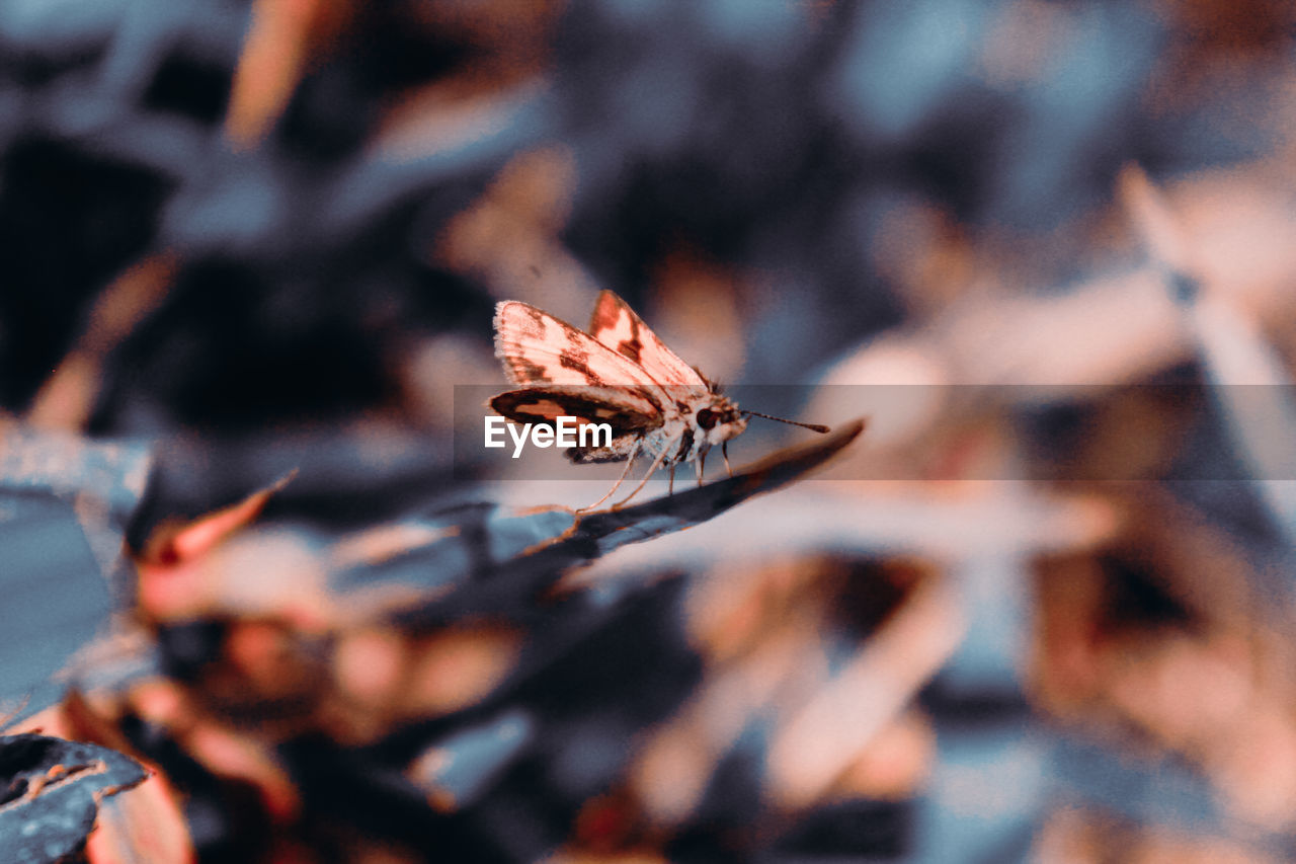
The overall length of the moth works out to 2 centimetres.
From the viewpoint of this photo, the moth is 5 centimetres away.
